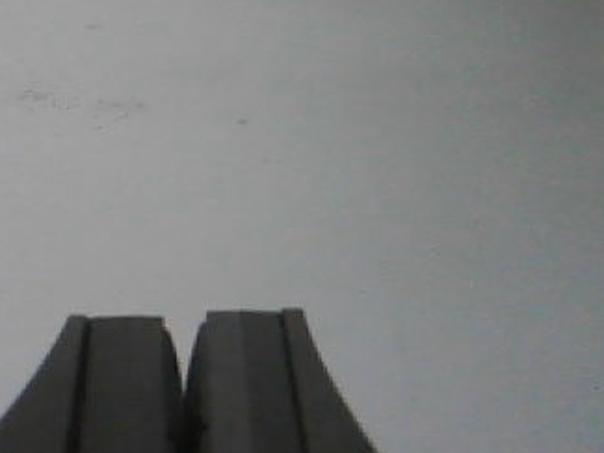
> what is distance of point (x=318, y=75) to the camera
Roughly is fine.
Roughly 234 cm.
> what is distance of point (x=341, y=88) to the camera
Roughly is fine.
Roughly 228 cm.
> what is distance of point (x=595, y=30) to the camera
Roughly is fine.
Roughly 267 cm.
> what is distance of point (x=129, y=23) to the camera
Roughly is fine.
Roughly 260 cm.
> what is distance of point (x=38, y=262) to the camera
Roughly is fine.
Roughly 161 cm.
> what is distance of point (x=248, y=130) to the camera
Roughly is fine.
Roughly 207 cm.
